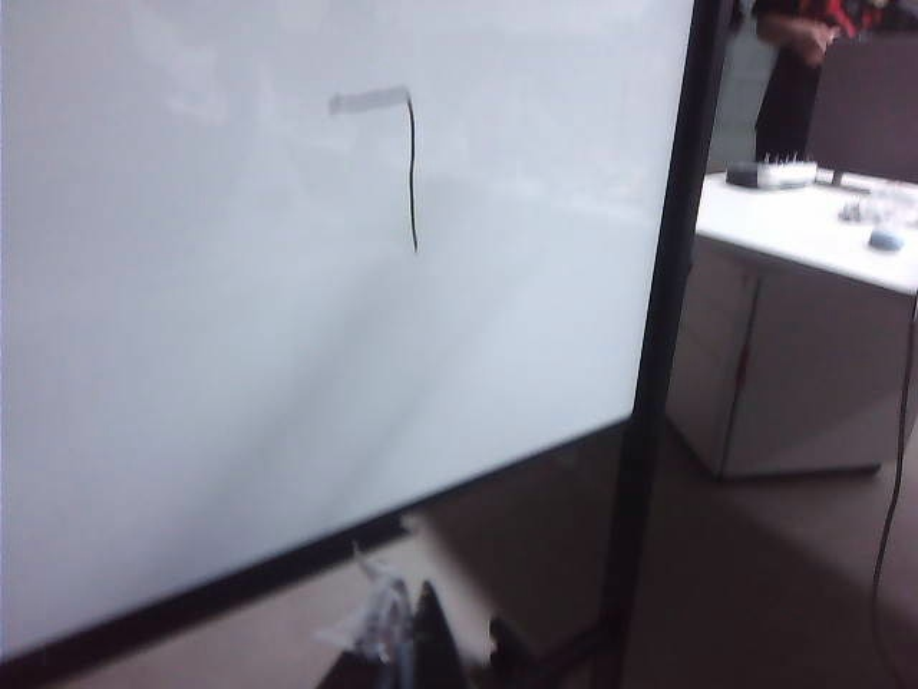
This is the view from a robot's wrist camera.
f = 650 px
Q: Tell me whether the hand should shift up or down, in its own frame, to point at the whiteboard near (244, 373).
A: down
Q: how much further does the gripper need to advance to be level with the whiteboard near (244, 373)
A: ~0.323 metres
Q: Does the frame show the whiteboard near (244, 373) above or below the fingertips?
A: above
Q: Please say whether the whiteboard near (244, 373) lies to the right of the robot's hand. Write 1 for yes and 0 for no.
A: 0
